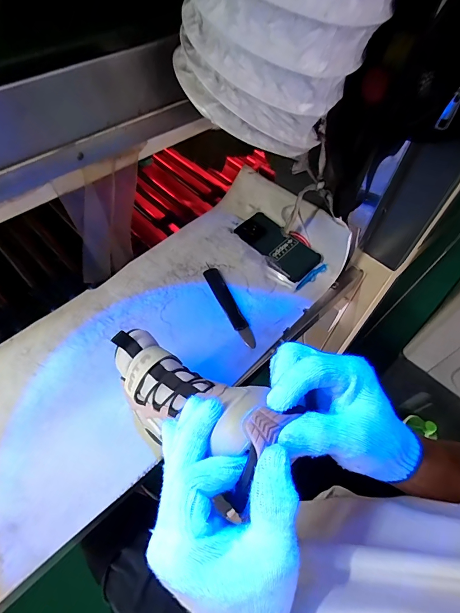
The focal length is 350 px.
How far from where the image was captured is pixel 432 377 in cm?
81.0

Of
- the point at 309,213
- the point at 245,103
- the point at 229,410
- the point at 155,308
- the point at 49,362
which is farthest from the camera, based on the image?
the point at 309,213

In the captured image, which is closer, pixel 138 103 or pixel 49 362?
pixel 138 103

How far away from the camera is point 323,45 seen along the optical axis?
13.13 inches

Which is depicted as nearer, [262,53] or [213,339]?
[262,53]

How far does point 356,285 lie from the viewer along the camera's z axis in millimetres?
712

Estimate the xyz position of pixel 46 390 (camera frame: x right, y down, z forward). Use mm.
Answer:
(-268, 123, 513)

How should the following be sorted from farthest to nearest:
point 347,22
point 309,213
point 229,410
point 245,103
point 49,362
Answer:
point 309,213 → point 49,362 → point 245,103 → point 347,22 → point 229,410

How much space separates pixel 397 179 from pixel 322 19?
272 mm

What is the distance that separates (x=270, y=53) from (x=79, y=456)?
1.720 feet

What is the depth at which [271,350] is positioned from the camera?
57.5 centimetres

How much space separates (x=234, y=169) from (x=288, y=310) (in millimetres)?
472

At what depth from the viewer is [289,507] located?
22.2cm

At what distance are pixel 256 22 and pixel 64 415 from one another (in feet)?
1.718

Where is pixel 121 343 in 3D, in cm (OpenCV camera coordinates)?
(-11.5, 3.9, 37.1)

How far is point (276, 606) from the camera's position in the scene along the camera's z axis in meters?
0.220

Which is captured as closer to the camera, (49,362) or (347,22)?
(347,22)

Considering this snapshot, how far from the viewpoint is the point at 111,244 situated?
0.595 metres

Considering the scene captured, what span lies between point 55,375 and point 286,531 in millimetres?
429

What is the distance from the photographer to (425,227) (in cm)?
57.4

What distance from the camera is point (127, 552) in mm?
527

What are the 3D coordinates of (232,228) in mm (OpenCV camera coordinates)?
(5, -157, 705)

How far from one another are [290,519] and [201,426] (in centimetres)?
8.5
